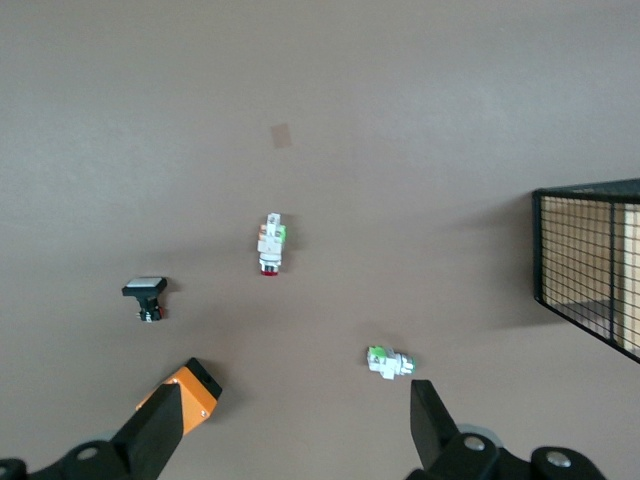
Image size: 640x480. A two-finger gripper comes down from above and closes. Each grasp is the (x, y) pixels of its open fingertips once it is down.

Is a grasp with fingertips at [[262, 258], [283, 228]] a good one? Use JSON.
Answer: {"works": false, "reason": "too_narrow"}

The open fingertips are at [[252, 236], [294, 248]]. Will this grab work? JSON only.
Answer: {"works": true}

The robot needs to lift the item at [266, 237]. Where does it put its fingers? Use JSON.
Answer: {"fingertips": [[254, 240], [291, 246]]}

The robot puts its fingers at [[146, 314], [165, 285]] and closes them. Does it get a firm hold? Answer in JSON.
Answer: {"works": false, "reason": "too_narrow"}

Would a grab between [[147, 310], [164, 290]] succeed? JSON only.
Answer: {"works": false, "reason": "too_narrow"}

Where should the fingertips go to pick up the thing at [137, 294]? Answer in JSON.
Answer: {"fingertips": [[122, 278], [170, 308]]}

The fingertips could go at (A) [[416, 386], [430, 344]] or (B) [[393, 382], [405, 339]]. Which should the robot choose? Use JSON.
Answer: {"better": "B", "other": "misses"}

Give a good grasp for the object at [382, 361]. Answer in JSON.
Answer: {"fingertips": [[362, 369], [420, 355]]}

